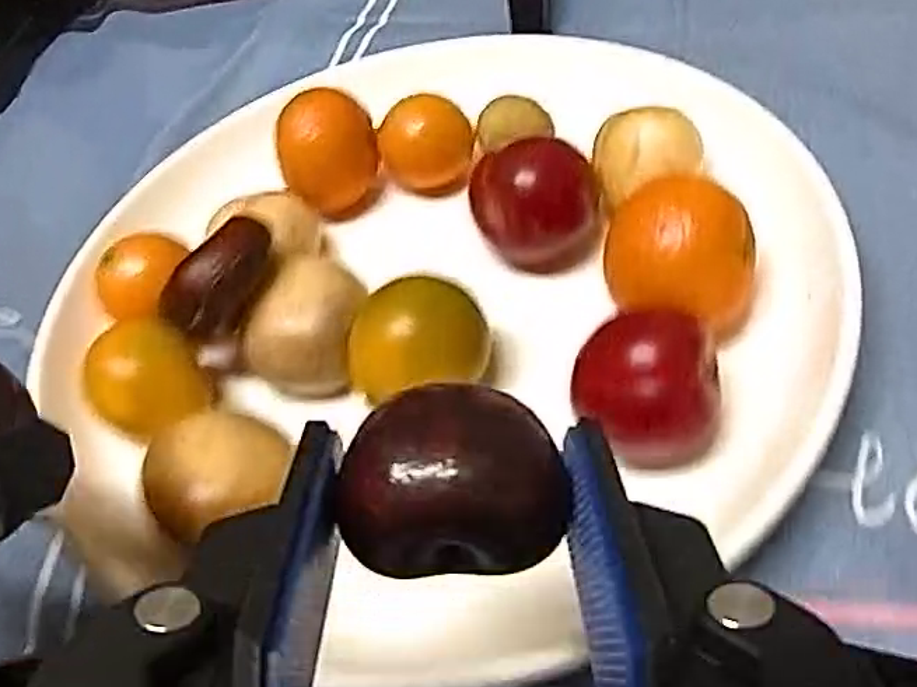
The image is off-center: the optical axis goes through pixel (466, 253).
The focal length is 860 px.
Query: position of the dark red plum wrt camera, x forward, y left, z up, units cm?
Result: (10.4, 0.1, -3.1)
